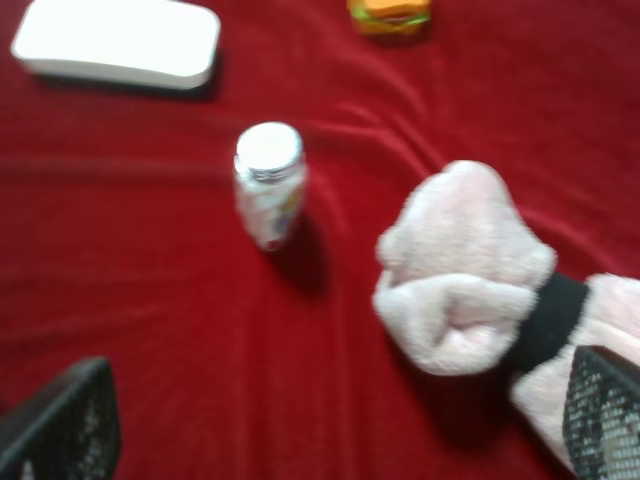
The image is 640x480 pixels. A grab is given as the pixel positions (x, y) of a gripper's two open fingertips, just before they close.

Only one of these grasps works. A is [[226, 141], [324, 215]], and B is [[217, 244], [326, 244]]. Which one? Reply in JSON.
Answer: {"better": "A", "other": "misses"}

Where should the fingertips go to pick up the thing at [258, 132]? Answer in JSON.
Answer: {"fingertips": [[217, 181], [322, 179]]}

